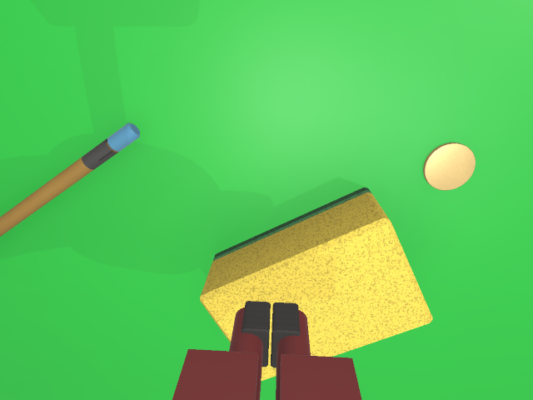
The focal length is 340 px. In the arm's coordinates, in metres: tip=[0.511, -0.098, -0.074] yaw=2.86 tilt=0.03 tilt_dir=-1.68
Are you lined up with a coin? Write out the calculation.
Coin: at (449, 166)
Spot straight below the gripper: (272, 287)
Offset right in the picture ≈ 0.081 m
Offset up in the picture ≈ 0.046 m
Picture right, in the arm's axes = (cos(yaw), sin(yaw)) = (cos(2.86), sin(2.86)) = (-0.961, 0.278)
Picture up, in the arm's axes = (-sin(yaw), cos(yaw)) = (-0.278, -0.961)
Move = offset right * picture right + offset up * picture up = 0.081 * (-0.961, 0.278) + 0.046 * (-0.278, -0.961) = (-0.091, -0.022) m
New position = tip + move = (0.511, -0.098) + (-0.091, -0.022) = (0.420, -0.120) m
Length of the move = sqrt((-0.091)^2 + (-0.022)^2) = 0.094 m
Lined up (within 0.02 m)? 0.094 >= 0.02, so no
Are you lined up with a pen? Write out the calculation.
Pen: at (69, 176)
Spot straight below the gripper: (272, 287)
Offset right in the picture ≈ -0.100 m
Offset up in the picture ≈ 0.036 m
Picture right, in the arm's axes = (cos(yaw), sin(yaw)) = (cos(2.86), sin(2.86)) = (-0.961, 0.278)
Picture up, in the arm's axes = (-sin(yaw), cos(yaw)) = (-0.278, -0.961)
Move = offset right * picture right + offset up * picture up = -0.100 * (-0.961, 0.278) + 0.036 * (-0.278, -0.961) = (0.086, -0.062) m
New position = tip + move = (0.511, -0.098) + (0.086, -0.062) = (0.597, -0.160) m
Length of the move = sqrt(0.086^2 + (-0.062)^2) = 0.106 m
Lined up (within 0.02 m)? 0.106 >= 0.02, so no
